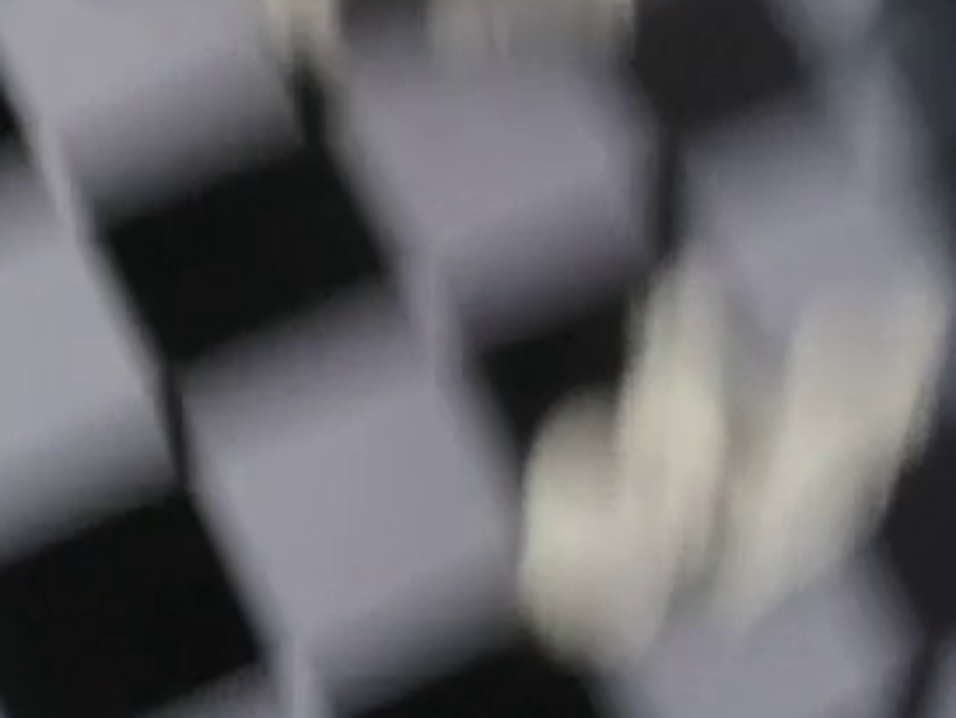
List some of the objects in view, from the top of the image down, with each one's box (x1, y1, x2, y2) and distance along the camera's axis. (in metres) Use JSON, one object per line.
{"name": "white chess piece", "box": [518, 273, 728, 655], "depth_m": 0.202}
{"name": "white chess piece", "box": [711, 291, 949, 623], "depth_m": 0.207}

